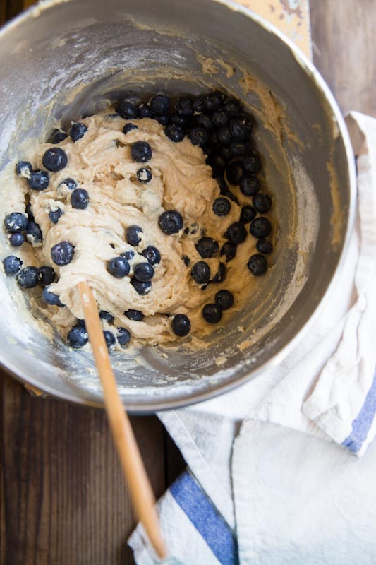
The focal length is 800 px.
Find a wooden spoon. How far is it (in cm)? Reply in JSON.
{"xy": [123, 426], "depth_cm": 46.8}
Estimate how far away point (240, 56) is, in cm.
58.4
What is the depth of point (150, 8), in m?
0.56
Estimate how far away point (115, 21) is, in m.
0.57
